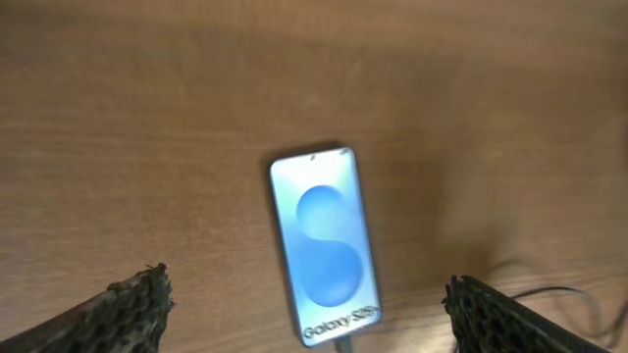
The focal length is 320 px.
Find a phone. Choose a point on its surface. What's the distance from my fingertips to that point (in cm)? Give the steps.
Where the fingertips would meet: at (311, 289), depth: about 9.5 cm
Phone: at (315, 181), depth: about 26.1 cm
Ahead = object depth - fingertip depth = 26.1 - 9.5 = 16.6 cm
Right of the fingertips: about 0.2 cm
Down from the fingertips: about -3.0 cm
Total distance = sqrt(ahead^2 + right^2 + down^2) = sqrt(16.6^2 + 0.2^2 + (-3.0)^2) = 16.9 cm
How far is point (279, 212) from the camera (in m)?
0.25
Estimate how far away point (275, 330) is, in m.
0.26
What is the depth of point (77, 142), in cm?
21.4
